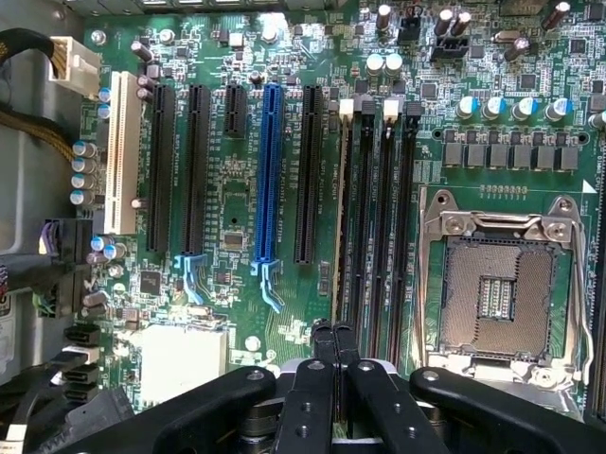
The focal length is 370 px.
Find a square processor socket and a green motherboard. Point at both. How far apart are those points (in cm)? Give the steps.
Square processor socket: at (499, 279), depth ≈ 18.1 cm
Green motherboard: at (451, 207), depth ≈ 18.4 cm
Difference across the image ≈ 4.2 cm
Depth difference = 18.4 - 18.1 = 0.3 cm
Total distance = √(difference across the image² + depth difference²) = √(4.2² + 0.3²) = 4.2 cm
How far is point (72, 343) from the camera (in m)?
0.21
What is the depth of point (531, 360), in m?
0.18
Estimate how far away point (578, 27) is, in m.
0.18
